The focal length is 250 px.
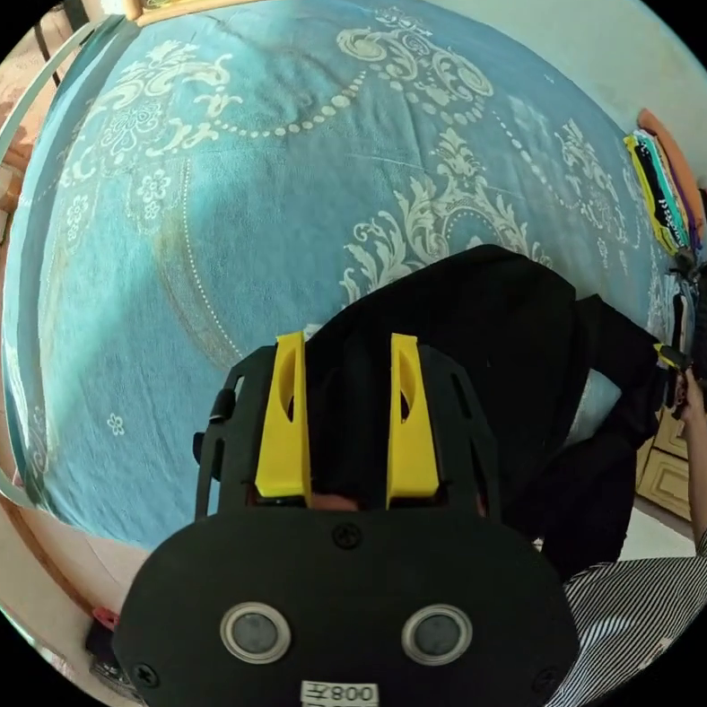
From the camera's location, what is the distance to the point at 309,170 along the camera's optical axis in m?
0.239

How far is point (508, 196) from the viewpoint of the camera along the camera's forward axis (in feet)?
0.961

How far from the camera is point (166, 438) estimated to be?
0.782 feet

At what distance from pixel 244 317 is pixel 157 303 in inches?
4.11

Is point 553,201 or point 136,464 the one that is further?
point 553,201

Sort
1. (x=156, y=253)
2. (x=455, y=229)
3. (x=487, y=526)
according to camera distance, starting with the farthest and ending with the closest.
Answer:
(x=455, y=229) > (x=156, y=253) > (x=487, y=526)

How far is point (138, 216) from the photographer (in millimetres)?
202

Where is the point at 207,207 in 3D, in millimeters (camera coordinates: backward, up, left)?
(-221, 159, 159)

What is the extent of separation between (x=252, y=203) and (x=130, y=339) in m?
0.206

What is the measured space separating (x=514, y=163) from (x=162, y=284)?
531mm

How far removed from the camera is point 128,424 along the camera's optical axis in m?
0.225

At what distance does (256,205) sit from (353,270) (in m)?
0.129

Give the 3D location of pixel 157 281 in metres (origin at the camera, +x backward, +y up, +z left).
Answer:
(-0.219, 0.078, 0.214)

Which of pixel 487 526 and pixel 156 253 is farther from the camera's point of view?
pixel 156 253

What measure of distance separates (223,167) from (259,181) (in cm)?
5.1

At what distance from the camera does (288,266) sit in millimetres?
248

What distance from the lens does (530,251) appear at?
308 millimetres

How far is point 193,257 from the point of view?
0.740 feet

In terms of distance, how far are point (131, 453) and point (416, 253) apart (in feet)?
1.412

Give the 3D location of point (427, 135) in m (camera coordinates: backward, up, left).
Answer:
(-0.260, 0.298, -0.104)

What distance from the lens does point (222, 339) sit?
243mm

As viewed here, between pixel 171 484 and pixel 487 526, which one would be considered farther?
pixel 171 484

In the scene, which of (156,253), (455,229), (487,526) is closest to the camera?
(487,526)
